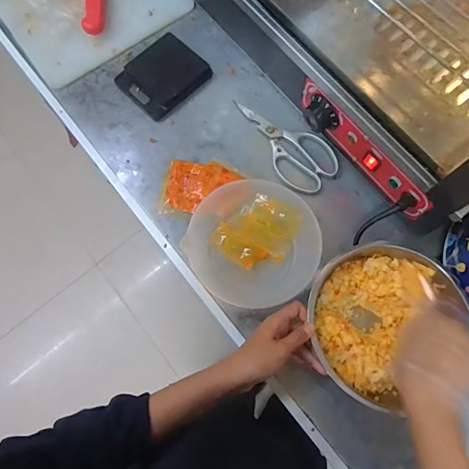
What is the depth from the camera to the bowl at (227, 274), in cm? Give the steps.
Opposite edges: (179, 244), (322, 244)
Physical size across the line of sight ≈ 19.6 cm
Size in the image = 322 − 179 = 143 px
Focal length ≈ 390 px
Depth = focal length × physical size / size in the image = 390 × 19.6 / 143 = 53.5 cm
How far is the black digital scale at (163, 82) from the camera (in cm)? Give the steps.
Opposite edges: (133, 101), (192, 50)
Physical size across the line of sight ≈ 12.7 cm
Size in the image = √((192 − 133)² + (101 − 50)²) = 78 px
Depth = focal length × physical size / size in the image = 390 × 12.7 / 78 = 63.5 cm
